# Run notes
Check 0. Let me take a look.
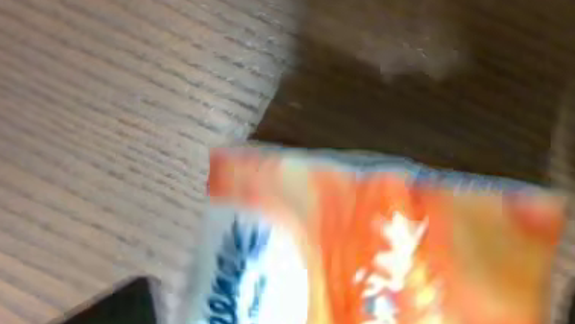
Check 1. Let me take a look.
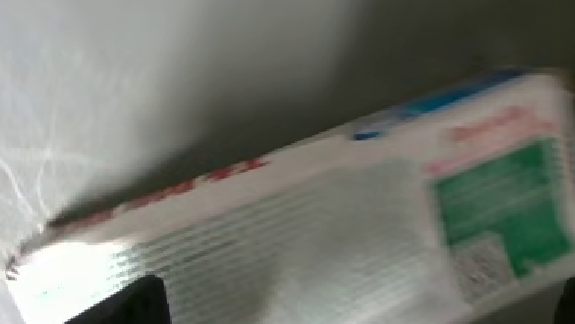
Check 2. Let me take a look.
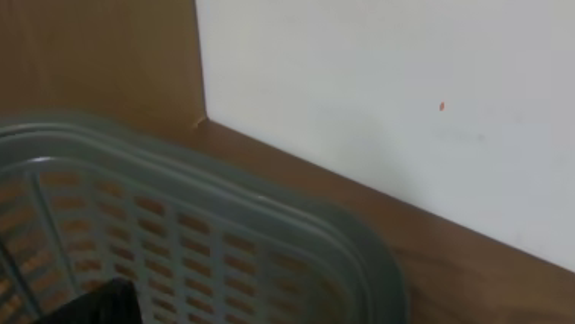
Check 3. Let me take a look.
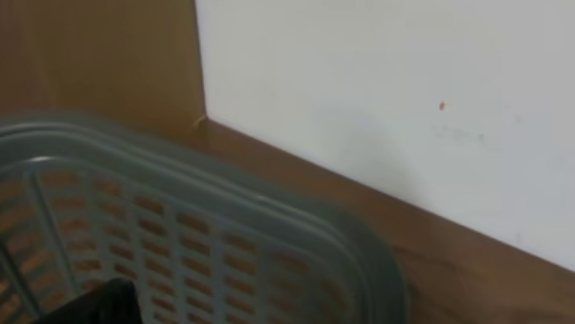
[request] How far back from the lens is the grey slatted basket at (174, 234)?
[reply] 355 mm
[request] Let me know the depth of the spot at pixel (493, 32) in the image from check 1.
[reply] 128 mm
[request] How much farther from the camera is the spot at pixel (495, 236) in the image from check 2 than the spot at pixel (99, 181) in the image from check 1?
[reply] 508 mm
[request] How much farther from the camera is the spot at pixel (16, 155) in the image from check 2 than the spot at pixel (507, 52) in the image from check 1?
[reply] 217 mm
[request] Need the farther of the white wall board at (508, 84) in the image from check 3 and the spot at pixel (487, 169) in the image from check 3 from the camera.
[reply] the spot at pixel (487, 169) in the image from check 3
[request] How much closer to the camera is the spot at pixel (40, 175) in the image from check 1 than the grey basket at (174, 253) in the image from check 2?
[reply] 248 mm
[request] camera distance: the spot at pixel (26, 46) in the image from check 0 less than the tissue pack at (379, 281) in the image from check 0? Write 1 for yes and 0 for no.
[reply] 0
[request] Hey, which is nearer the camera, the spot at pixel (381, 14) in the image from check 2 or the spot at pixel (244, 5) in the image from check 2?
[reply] the spot at pixel (381, 14) in the image from check 2
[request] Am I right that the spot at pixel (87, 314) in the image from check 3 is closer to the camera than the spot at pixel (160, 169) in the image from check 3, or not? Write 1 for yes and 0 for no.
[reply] 1
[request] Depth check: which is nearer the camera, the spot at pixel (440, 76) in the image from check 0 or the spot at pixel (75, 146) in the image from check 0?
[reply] the spot at pixel (440, 76) in the image from check 0
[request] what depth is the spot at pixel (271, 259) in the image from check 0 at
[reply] 94 mm
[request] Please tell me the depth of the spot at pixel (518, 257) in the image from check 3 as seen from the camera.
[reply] 608 mm
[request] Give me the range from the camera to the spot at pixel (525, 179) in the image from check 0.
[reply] 107 mm
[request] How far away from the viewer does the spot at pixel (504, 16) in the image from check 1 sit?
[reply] 127 mm
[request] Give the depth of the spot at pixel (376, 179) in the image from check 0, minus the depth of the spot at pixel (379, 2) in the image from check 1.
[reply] -35 mm
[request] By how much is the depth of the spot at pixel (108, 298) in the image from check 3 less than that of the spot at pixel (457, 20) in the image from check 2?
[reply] 387 mm
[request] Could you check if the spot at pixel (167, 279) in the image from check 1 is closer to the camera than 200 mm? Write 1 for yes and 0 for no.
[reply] 1
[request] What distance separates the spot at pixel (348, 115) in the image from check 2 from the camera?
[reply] 635 mm
